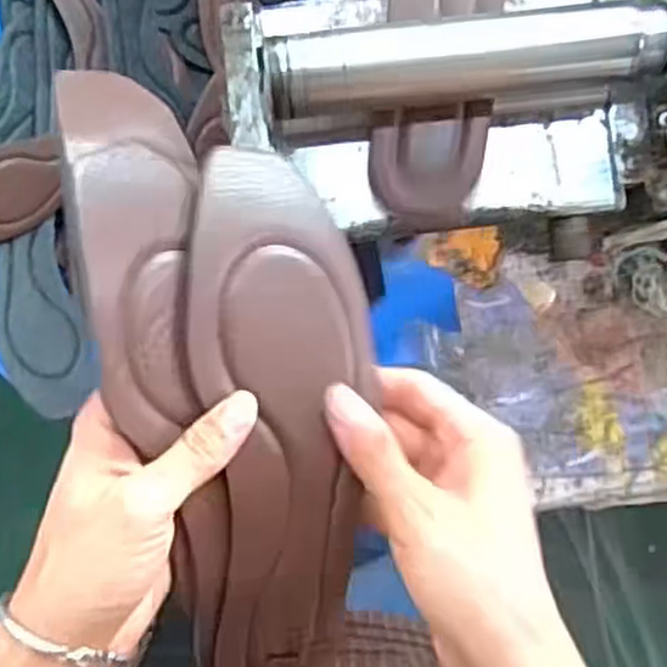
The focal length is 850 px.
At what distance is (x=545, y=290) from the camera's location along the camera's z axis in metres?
0.62

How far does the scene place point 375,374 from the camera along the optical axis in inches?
13.93

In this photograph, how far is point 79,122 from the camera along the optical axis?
31.2 cm

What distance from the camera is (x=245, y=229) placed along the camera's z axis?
0.33 meters

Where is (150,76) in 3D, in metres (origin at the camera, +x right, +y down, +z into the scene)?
(-0.174, -0.244, 0.787)

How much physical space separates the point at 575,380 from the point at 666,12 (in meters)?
0.31

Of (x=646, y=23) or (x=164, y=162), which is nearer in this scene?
(x=164, y=162)

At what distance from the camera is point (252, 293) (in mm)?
329

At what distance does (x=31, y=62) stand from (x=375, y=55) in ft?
1.72

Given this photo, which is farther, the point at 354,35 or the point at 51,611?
the point at 354,35

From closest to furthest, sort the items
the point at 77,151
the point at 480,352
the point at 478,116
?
1. the point at 77,151
2. the point at 478,116
3. the point at 480,352

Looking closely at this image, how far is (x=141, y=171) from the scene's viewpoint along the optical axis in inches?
12.20

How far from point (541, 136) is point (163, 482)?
245mm

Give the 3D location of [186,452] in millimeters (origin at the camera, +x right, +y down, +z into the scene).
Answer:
(-53, 42, 311)

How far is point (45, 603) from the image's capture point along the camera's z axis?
294 millimetres

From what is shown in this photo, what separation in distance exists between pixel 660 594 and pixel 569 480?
81.5 centimetres

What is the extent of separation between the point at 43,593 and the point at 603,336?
446mm

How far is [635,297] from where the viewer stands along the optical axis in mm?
619

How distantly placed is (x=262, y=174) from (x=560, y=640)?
0.667 ft

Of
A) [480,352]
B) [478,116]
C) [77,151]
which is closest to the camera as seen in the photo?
[77,151]

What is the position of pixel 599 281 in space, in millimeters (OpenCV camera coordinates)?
(194, -39, 622)

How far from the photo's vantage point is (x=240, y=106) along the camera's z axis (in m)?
0.40

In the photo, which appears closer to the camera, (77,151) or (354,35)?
(77,151)
